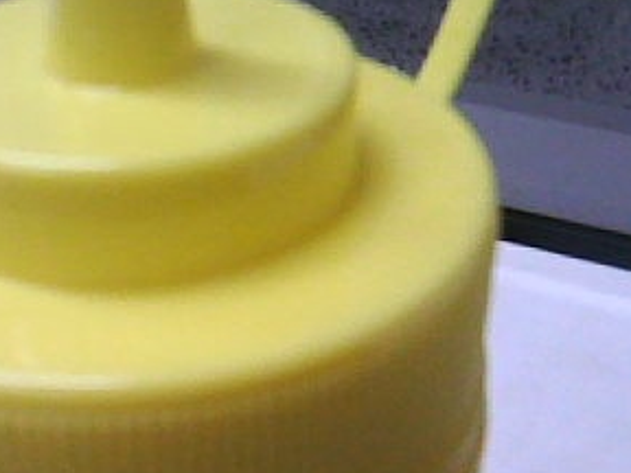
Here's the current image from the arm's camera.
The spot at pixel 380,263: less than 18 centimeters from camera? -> yes
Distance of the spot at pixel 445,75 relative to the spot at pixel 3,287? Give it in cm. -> 11 centimeters
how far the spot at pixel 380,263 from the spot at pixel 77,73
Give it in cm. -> 3 centimeters
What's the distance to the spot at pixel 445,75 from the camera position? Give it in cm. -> 17 centimeters
